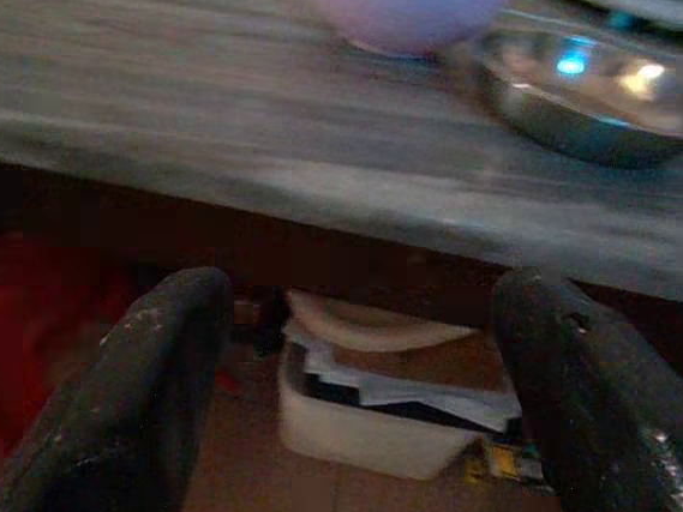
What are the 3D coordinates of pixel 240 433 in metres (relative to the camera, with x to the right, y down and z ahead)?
(-0.176, 0.310, 0.845)

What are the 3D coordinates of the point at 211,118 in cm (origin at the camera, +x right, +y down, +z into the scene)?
(-5.4, -5.8, 20.5)

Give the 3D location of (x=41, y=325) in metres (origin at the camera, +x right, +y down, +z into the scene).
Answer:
(-0.282, 0.066, 0.453)

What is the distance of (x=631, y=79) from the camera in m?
0.283

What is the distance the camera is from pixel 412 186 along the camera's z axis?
194 millimetres

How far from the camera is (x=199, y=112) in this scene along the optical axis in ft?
0.677

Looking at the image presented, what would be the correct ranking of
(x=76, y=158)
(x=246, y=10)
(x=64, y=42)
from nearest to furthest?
(x=76, y=158) < (x=64, y=42) < (x=246, y=10)

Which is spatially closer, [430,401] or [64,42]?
[64,42]

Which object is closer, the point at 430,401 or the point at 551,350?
the point at 551,350

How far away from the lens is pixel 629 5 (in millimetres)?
463

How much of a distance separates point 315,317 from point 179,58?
0.463 m

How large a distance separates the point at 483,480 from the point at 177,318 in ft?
3.014

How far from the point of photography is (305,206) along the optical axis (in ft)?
0.581

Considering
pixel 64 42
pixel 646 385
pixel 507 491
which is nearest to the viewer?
pixel 646 385

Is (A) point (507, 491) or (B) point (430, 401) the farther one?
(A) point (507, 491)

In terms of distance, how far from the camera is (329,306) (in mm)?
674

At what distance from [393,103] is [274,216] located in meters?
0.102

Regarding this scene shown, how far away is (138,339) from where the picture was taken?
2.66 inches

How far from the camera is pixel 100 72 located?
216 mm

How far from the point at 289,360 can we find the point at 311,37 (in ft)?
1.621

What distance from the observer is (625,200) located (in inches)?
8.49

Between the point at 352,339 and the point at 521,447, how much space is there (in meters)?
0.351

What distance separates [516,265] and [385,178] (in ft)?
0.196
